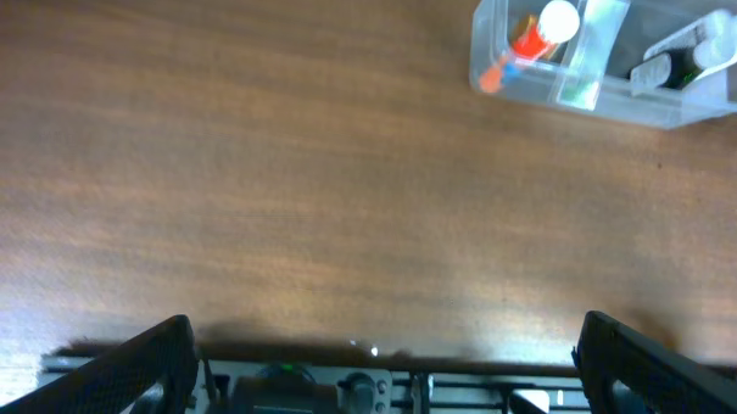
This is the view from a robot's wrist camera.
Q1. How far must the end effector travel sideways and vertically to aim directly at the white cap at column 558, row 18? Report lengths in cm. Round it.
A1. right 14 centimetres / up 6 centimetres

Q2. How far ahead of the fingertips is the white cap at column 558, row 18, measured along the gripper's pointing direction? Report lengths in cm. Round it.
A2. 30 centimetres

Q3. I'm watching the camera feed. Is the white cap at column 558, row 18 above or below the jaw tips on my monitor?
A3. above

